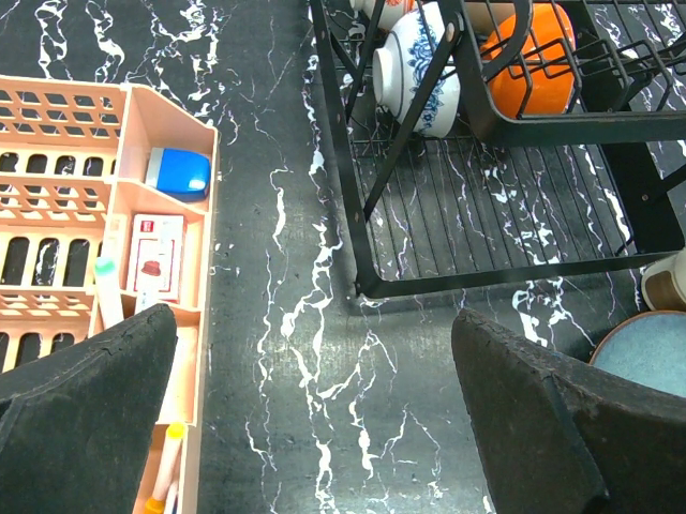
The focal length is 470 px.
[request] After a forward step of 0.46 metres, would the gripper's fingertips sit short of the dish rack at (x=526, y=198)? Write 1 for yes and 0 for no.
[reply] 0
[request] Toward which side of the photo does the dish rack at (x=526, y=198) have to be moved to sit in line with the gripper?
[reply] left
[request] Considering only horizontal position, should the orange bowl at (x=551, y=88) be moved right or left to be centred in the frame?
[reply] left
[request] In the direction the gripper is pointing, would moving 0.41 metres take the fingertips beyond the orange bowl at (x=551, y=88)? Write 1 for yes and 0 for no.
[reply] 1
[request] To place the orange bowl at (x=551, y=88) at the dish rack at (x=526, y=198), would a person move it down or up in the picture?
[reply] down
